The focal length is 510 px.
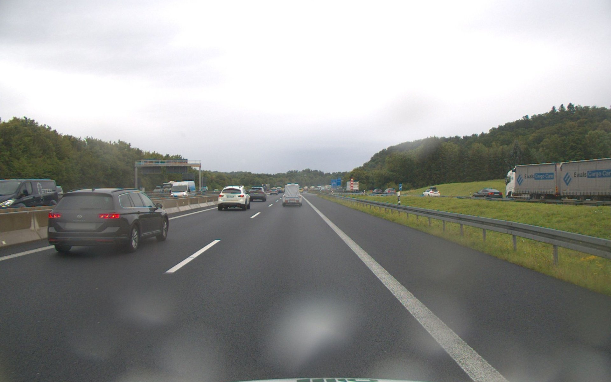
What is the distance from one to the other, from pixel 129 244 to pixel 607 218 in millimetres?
14636

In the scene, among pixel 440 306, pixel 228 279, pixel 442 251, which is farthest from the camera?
pixel 442 251

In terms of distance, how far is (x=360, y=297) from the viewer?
7260 millimetres

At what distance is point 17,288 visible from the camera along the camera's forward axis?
25.6ft

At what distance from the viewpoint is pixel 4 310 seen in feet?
21.2

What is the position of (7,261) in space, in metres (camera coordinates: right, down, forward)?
(-6.17, 1.42, 10.46)

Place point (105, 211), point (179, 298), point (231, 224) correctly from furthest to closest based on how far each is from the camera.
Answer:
point (231, 224)
point (105, 211)
point (179, 298)

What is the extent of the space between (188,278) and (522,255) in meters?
7.45

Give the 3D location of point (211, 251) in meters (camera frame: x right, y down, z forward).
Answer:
(-2.42, 1.49, 12.59)

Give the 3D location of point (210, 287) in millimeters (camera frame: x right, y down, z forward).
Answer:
(-1548, 1475, 7954)

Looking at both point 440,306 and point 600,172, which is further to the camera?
point 600,172

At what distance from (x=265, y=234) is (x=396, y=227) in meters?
5.99

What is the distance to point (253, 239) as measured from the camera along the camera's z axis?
50.7 feet

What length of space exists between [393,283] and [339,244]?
5.78 m

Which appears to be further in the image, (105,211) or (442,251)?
(442,251)

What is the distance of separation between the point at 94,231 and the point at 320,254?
16.2ft

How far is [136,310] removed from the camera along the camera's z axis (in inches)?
253

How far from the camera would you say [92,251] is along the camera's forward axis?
1043 cm

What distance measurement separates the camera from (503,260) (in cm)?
1151

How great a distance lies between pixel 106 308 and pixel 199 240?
8603mm

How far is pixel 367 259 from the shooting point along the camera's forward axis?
11.3 meters

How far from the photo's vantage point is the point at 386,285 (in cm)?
837

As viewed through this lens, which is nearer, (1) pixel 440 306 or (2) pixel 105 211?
(1) pixel 440 306
